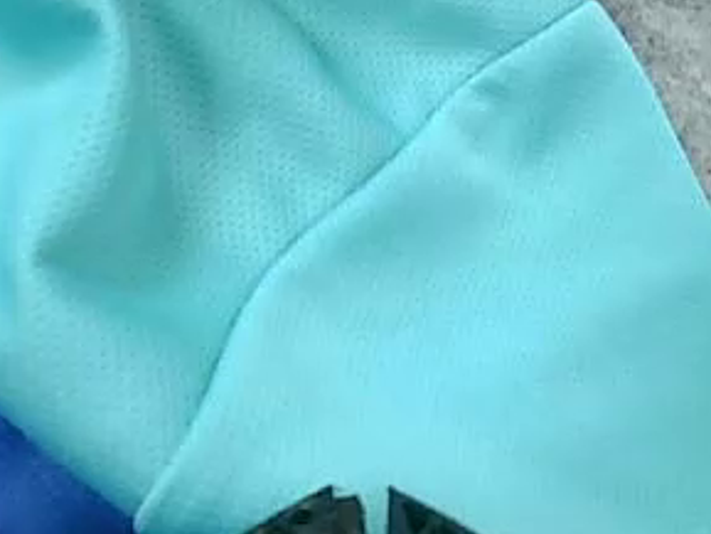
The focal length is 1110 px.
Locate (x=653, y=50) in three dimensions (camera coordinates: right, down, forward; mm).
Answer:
(54, -39, 204)

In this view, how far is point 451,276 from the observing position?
0.162 meters

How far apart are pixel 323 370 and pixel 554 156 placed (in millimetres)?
51

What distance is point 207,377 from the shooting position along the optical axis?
0.139 m

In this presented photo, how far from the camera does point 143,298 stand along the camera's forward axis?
0.446ft

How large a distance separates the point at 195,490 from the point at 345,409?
0.026 metres

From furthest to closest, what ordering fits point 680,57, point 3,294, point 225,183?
point 680,57, point 225,183, point 3,294

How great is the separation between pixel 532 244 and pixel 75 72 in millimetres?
69

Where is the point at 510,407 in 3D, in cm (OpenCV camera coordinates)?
(2.2, 2.0, 15.9)

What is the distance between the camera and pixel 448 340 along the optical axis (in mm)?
159

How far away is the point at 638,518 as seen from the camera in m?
0.162

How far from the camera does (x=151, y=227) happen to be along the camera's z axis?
0.460 ft

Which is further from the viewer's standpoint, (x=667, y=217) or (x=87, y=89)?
(x=667, y=217)

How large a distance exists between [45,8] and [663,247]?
0.094 m

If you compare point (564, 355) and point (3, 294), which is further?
point (564, 355)

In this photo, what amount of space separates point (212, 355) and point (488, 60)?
6.5cm

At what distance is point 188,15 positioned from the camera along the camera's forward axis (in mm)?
152

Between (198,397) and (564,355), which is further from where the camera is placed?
(564,355)

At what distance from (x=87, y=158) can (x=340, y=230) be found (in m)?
0.038

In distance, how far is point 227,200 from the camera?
15.1 centimetres

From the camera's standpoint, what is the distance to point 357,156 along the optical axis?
160mm

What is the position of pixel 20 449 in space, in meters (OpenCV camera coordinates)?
(-0.043, 0.024, 0.147)

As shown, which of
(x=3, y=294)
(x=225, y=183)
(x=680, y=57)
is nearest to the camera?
(x=3, y=294)
